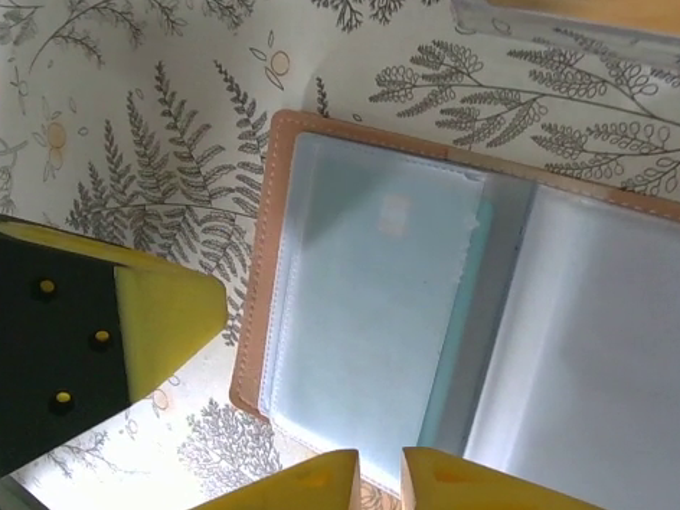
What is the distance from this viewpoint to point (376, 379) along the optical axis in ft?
0.53

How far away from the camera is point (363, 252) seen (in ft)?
0.52

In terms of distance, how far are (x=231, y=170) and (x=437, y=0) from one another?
8.9cm

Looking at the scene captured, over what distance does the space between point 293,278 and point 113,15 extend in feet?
0.43

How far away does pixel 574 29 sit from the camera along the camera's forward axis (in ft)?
0.42

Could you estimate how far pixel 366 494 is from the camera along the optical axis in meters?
0.18

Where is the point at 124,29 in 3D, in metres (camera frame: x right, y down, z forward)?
(-0.081, -0.085, 0.217)

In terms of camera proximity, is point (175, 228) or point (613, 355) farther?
point (175, 228)

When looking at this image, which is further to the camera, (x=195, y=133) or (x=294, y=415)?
(x=195, y=133)

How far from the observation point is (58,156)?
25.2 cm

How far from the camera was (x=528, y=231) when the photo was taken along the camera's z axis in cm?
13.4

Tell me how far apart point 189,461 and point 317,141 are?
0.486 feet

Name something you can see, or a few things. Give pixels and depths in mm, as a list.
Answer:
- teal card (392, 284): 154 mm

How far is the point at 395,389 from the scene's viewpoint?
0.16 metres

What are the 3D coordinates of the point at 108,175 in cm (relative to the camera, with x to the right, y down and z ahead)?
(-9.4, -3.3, 23.5)

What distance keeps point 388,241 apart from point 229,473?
0.12 m

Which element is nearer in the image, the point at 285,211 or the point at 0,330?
the point at 0,330

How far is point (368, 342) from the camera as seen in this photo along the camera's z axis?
0.16m
